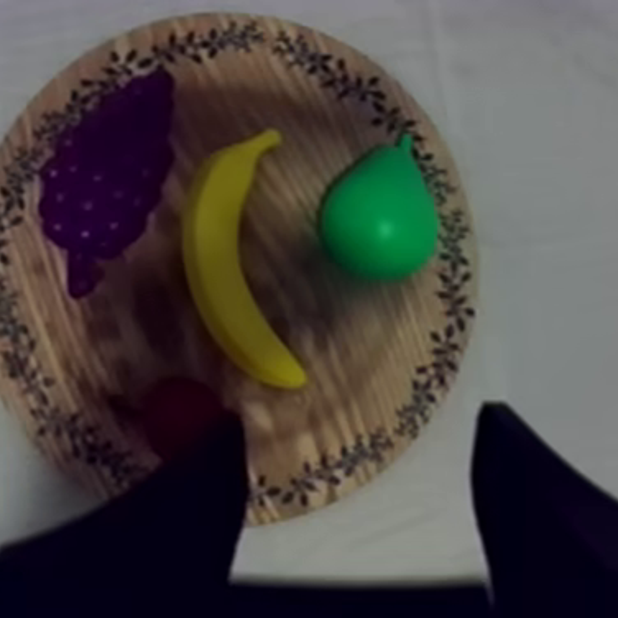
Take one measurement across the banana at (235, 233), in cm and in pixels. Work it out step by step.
Physical size ≈ 12.6 cm
Opposite edges: (226, 148), (251, 378)
Size in pixels = √((251 − 226)² + (378 − 148)²) = 231 px
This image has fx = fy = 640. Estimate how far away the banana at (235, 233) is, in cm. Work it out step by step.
Depth = focal length × physical size ÷ size in pixels = 640 × 12.6 ÷ 231 = 34.9 cm
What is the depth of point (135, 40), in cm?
32.5
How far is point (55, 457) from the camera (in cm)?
31.9
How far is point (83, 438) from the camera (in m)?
0.327
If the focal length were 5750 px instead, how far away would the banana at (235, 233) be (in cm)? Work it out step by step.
Depth = focal length × physical size ÷ size in pixels = 5750 × 12.6 ÷ 231 = 313.6 cm
